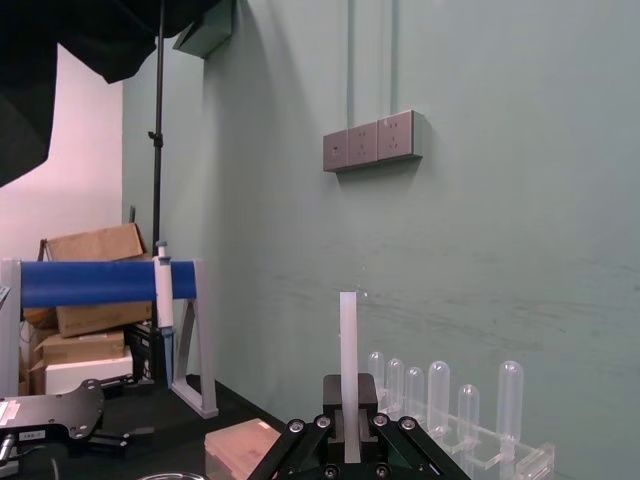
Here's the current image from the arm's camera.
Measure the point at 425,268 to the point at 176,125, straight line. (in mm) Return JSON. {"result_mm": 1521}
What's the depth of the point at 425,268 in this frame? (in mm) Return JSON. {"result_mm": 787}
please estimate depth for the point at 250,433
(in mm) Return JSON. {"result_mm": 533}
